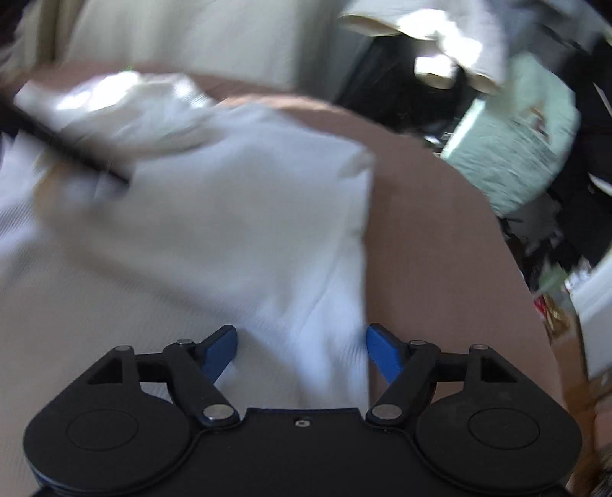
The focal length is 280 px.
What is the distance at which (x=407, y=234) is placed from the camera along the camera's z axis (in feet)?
0.900

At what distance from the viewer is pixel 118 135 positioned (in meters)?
0.205

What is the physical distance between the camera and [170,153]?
21.0 centimetres

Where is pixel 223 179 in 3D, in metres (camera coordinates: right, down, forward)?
(-0.058, -0.061, 0.200)

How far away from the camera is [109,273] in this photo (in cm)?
13.6

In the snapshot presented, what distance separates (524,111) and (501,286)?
2.315 feet

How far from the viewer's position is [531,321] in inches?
10.36

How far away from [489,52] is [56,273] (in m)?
0.847

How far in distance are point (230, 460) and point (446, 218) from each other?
364 mm

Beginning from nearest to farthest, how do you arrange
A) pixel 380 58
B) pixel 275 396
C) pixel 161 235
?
pixel 275 396, pixel 161 235, pixel 380 58

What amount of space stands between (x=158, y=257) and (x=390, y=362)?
0.441 ft

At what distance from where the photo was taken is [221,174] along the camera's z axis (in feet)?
0.663

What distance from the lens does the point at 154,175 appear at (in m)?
0.187

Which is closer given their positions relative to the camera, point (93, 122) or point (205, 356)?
point (205, 356)

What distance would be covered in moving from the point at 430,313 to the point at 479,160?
751mm

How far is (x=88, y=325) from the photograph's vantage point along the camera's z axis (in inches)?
4.50

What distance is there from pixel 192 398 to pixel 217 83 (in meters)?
0.503

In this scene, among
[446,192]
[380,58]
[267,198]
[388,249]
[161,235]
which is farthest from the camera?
[380,58]

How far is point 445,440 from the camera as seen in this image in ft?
0.145

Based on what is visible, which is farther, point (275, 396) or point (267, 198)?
point (267, 198)

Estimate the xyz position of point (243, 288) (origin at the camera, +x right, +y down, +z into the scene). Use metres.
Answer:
(-0.033, 0.014, 0.157)

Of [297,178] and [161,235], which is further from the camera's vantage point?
[297,178]

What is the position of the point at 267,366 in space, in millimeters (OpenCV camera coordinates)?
(-16, 48, 126)
